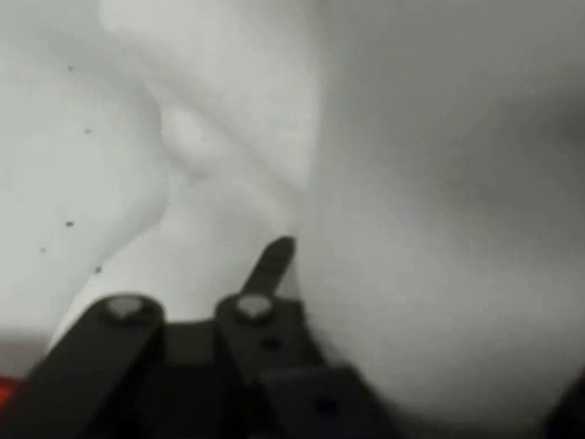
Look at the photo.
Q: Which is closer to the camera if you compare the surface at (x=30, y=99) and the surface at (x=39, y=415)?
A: surface at (x=39, y=415)
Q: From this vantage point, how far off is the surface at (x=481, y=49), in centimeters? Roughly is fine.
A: 10
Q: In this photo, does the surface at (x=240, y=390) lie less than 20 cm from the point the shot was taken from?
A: yes
